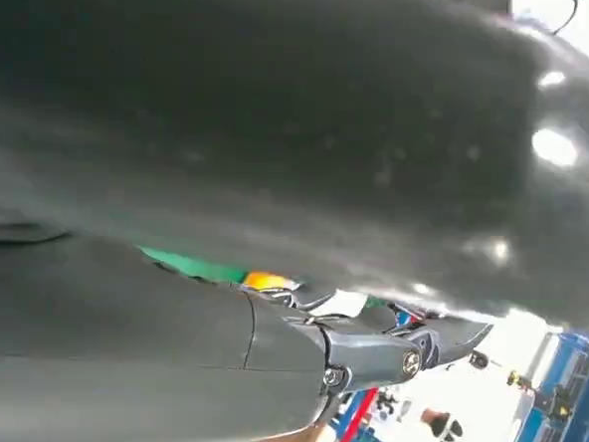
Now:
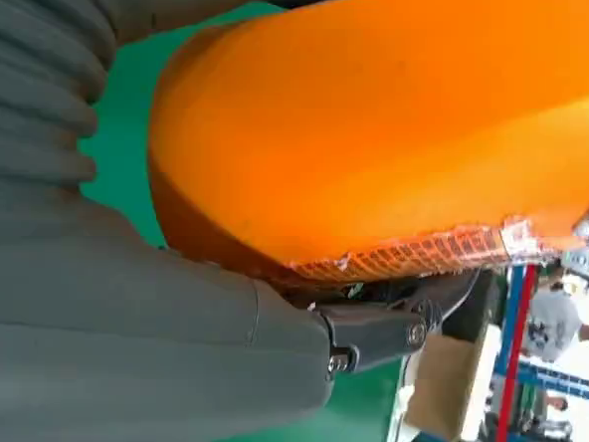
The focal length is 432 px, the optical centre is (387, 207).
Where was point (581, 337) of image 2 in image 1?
[422, 419]
